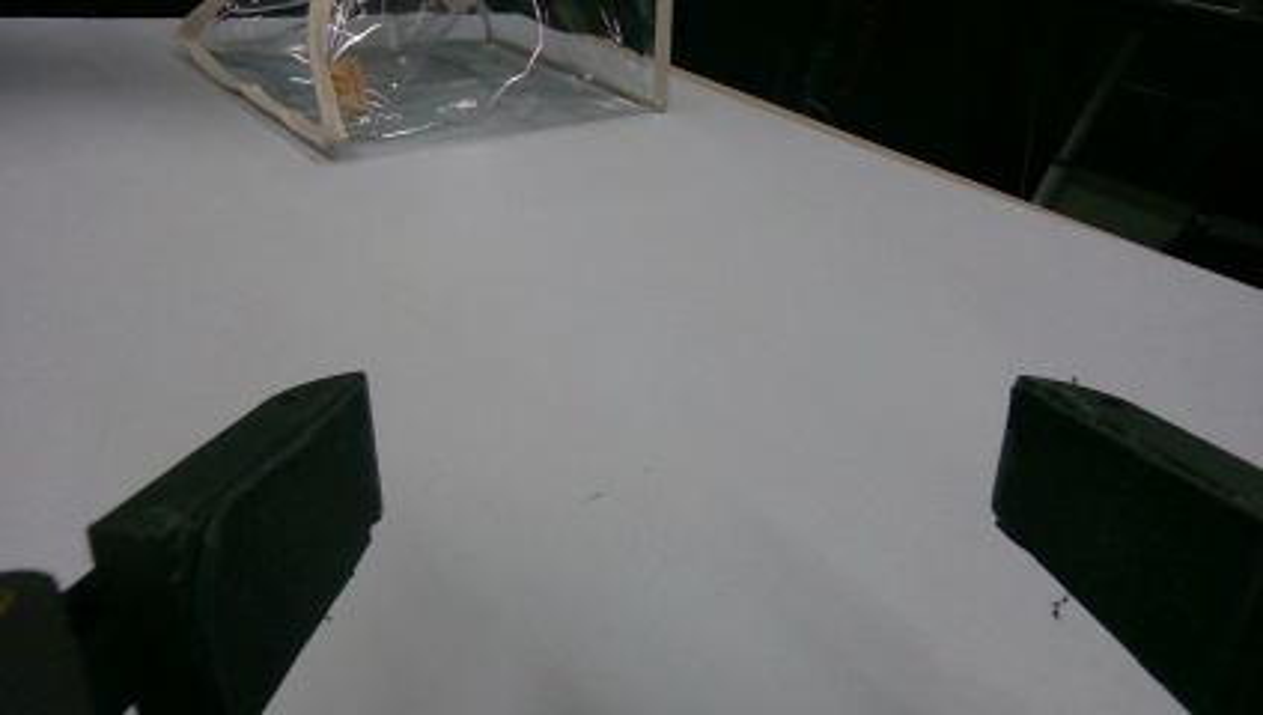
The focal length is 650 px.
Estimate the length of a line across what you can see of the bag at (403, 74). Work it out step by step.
Physical span ≈ 29.2 cm
Opposite edges: (207, 74), (665, 74)
Span in the image = 665 − 207 = 458 px
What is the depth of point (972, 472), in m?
0.21
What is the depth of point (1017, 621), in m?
0.16
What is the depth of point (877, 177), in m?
0.43
